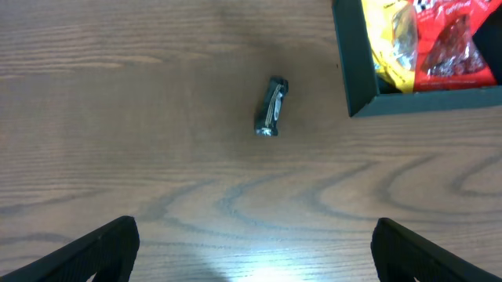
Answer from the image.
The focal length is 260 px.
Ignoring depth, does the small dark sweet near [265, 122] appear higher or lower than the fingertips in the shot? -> higher
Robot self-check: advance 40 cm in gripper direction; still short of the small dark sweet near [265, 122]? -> no
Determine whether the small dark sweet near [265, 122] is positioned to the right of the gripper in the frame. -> yes
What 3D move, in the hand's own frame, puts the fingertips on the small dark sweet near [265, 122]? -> right by 1.6 cm; down by 5.3 cm; forward by 23.9 cm
